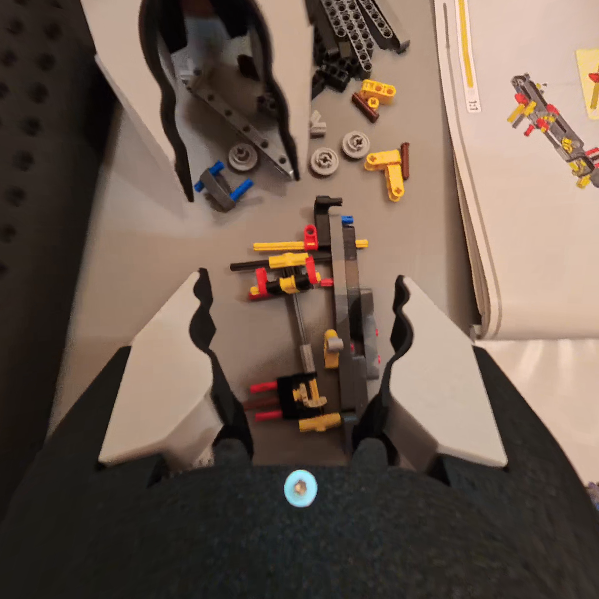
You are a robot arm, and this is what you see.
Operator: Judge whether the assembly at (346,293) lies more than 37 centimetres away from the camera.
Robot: no
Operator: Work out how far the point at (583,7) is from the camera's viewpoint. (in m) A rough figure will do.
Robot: Its depth is about 0.20 metres.
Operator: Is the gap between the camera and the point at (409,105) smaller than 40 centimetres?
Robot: yes
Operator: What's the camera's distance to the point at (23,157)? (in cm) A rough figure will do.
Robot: I'd say 16 centimetres.
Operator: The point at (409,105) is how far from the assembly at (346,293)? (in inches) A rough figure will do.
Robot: Close to 6 inches.
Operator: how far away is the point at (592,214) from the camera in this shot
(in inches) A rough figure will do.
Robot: The camera is 7 inches from the point at (592,214).
